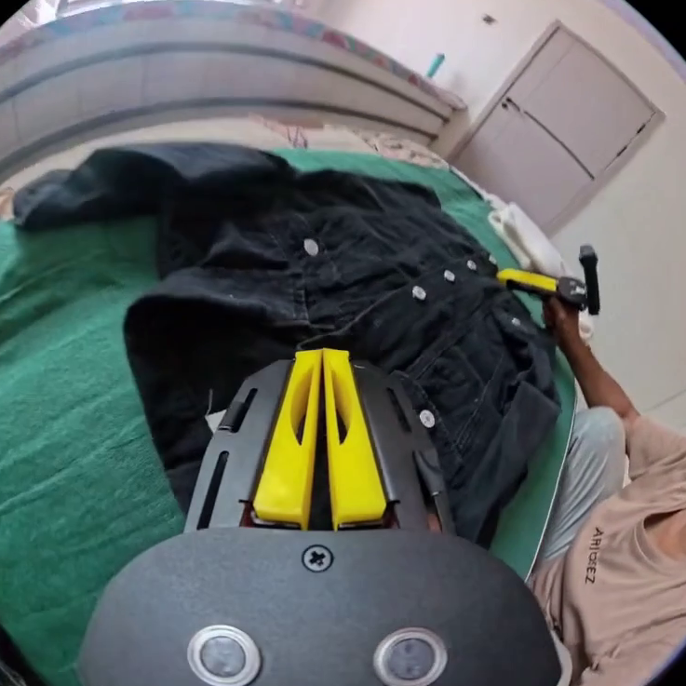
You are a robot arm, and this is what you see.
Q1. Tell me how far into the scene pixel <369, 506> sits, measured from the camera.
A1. Estimated at 61 mm.

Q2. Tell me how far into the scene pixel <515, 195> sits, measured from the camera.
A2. Estimated at 1740 mm.

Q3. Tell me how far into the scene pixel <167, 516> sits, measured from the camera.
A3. Estimated at 127 mm.

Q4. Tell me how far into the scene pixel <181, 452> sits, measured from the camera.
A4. Estimated at 145 mm.

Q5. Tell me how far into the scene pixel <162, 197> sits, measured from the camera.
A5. Estimated at 209 mm.

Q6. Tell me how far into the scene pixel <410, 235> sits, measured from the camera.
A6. Estimated at 406 mm.

